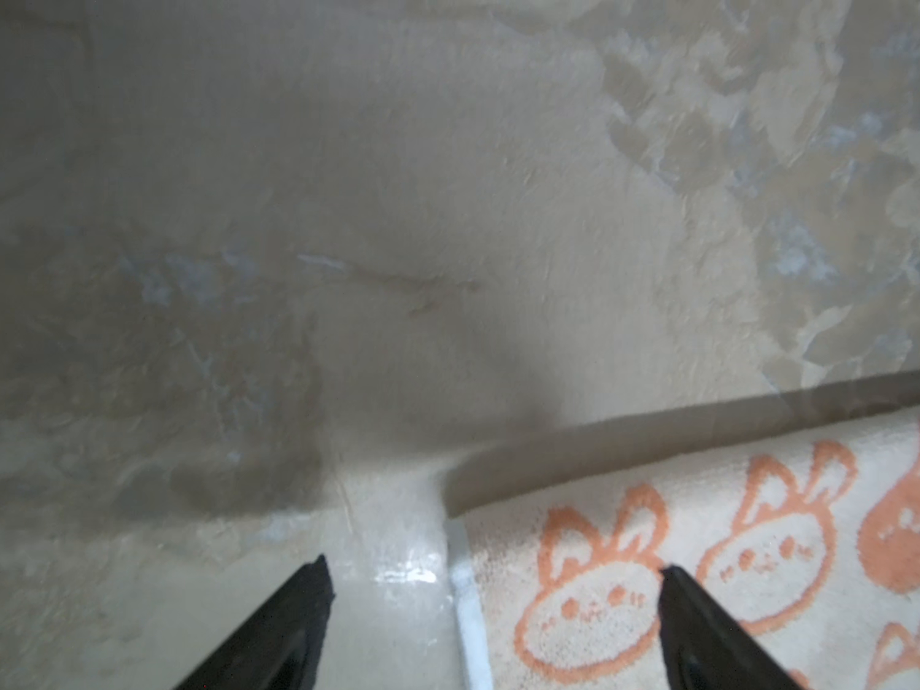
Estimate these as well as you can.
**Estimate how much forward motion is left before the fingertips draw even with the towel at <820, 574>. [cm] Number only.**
3.2

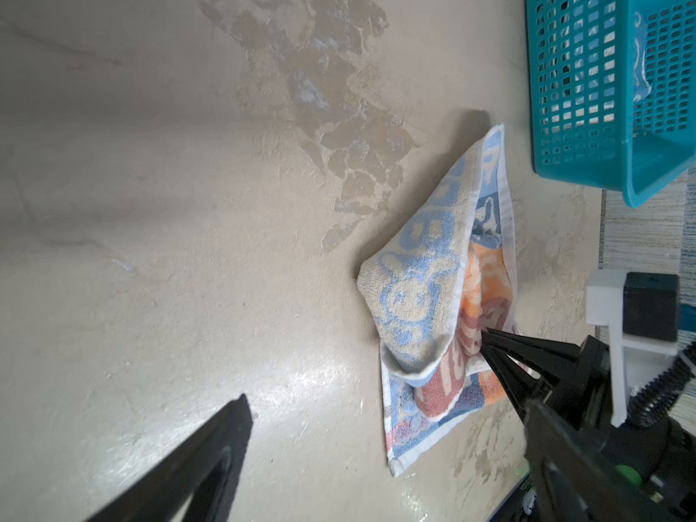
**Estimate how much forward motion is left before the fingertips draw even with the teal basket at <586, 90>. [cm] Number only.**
25.7

